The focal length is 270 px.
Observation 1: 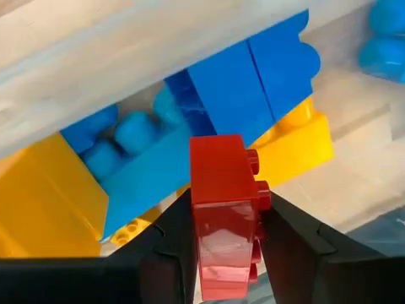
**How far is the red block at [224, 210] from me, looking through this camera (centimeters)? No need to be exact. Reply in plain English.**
About 8 centimetres.

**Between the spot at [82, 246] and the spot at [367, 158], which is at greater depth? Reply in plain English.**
That would be the spot at [367, 158].

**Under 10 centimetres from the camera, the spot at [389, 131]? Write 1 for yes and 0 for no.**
0

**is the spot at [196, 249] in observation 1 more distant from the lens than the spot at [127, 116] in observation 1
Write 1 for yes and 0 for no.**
0

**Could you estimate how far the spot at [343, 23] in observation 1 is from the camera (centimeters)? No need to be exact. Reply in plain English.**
That's 20 centimetres.

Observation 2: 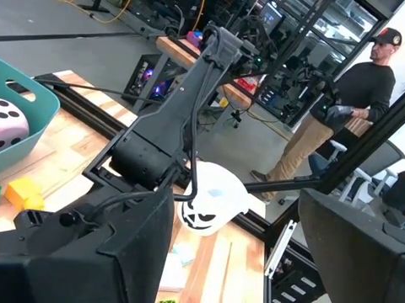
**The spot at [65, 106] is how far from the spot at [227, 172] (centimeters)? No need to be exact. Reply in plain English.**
Around 45 centimetres, point to point.

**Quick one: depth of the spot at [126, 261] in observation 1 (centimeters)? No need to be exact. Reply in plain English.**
It's 3 centimetres away.

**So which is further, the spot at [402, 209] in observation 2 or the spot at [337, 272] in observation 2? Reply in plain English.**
The spot at [402, 209] in observation 2 is farther.

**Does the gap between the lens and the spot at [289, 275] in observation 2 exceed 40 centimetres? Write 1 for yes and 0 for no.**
1

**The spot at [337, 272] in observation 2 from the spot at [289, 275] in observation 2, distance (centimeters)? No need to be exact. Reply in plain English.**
Around 77 centimetres.

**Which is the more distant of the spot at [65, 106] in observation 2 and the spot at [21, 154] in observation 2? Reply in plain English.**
That's the spot at [65, 106] in observation 2.

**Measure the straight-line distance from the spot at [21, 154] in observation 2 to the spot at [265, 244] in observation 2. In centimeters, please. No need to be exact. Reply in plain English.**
Estimated: 60 centimetres.

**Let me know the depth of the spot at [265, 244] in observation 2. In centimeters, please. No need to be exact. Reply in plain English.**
I'd say 73 centimetres.

